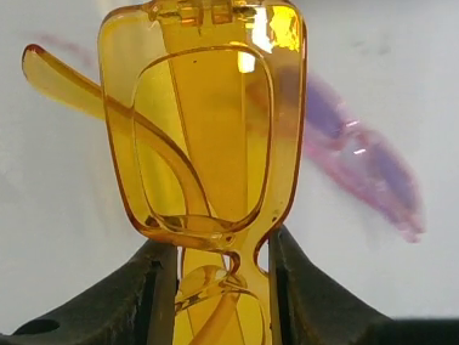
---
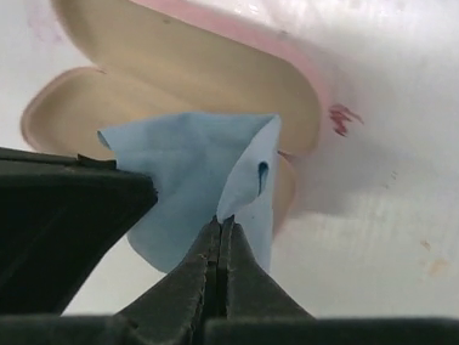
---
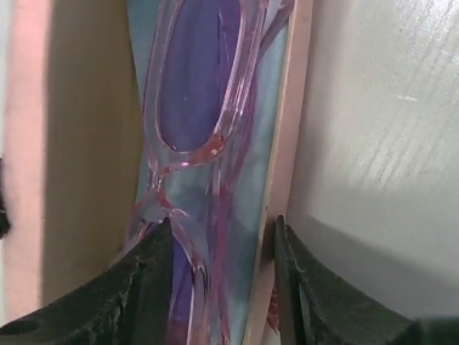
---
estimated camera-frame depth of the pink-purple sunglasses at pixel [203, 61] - 0.137 meters.
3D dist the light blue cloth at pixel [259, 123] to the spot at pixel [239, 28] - 0.027 meters.
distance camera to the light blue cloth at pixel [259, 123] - 0.136 meters.
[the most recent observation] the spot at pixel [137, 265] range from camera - 0.108 meters.
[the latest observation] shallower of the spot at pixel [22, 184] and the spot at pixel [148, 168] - The spot at pixel [22, 184].
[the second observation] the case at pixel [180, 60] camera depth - 0.249 meters.
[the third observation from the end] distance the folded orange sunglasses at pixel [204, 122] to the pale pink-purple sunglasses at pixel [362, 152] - 0.175 meters.
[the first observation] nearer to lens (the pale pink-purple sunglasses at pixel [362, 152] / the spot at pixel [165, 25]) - The spot at pixel [165, 25].
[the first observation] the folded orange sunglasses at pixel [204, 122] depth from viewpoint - 0.119 meters.
